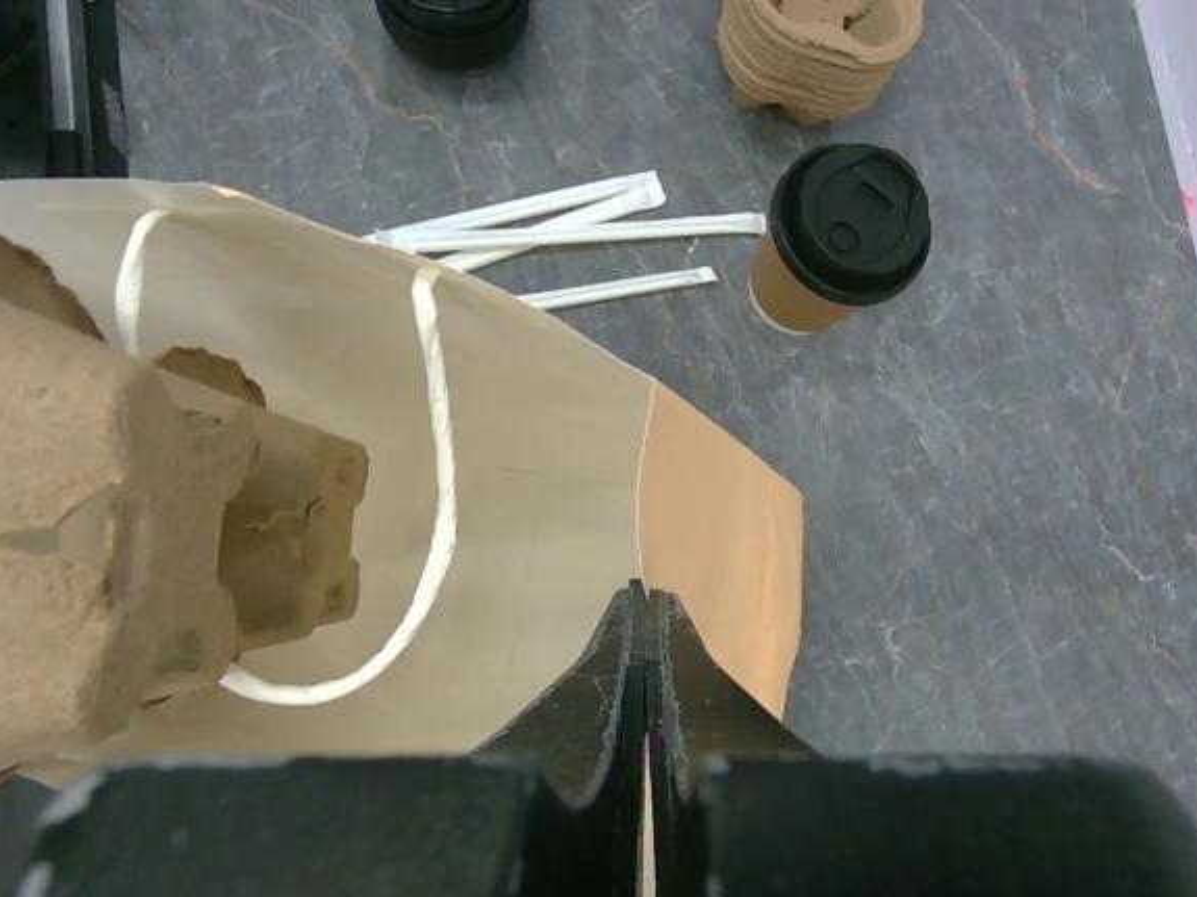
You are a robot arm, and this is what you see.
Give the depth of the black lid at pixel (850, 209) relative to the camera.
16.5 inches

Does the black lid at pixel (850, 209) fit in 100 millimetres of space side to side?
yes

